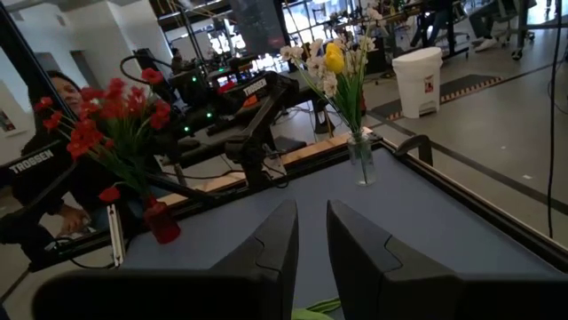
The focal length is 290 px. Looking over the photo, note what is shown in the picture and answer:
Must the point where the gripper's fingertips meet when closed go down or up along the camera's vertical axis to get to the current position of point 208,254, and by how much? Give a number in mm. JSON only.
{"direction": "down", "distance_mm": 181}

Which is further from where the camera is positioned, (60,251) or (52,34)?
(52,34)

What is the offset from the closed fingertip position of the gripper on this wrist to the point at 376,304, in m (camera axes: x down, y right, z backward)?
(0.011, 0.009, 0.049)

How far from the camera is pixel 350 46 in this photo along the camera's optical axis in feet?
1.90

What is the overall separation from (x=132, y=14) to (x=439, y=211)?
233.30 inches

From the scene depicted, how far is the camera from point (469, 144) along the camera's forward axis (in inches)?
91.99

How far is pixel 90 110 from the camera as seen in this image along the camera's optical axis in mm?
560

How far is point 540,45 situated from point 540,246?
4.97 metres

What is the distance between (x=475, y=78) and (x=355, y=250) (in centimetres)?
432.8

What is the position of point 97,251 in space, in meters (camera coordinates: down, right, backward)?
(0.250, -0.532, -0.804)

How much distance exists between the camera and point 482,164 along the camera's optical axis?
2.05 metres

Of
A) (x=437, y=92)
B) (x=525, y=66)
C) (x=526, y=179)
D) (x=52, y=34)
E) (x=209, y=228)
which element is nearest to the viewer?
(x=209, y=228)

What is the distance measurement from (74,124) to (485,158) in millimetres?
2441

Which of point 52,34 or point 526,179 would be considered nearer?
point 526,179

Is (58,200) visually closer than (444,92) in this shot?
Yes

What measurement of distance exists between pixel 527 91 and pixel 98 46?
631.8cm

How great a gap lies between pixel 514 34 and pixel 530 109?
2283 millimetres

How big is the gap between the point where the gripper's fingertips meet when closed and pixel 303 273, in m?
0.43

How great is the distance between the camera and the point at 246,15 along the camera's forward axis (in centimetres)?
130.7

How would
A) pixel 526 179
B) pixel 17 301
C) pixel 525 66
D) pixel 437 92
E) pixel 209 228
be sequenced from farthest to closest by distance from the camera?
1. pixel 525 66
2. pixel 437 92
3. pixel 17 301
4. pixel 526 179
5. pixel 209 228

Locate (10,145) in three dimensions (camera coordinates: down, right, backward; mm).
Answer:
(-225, -3678, -3803)

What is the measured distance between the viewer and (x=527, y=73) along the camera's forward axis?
10.673 ft

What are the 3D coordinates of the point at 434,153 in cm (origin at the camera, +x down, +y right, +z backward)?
(-7.3, 122.1, -236.2)

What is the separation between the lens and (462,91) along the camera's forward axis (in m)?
3.32

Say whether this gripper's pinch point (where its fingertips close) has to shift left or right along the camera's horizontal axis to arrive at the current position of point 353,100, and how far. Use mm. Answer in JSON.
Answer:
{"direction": "right", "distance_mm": 126}

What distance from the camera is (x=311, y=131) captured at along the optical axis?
127.76 inches

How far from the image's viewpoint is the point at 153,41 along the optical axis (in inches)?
201.72
